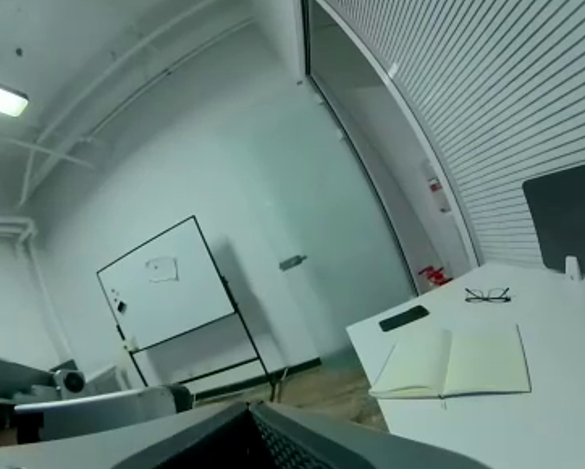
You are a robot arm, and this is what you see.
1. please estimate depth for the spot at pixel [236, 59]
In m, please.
around 2.26m
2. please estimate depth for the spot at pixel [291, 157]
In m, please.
around 1.93m
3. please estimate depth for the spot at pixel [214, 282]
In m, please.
around 1.88m
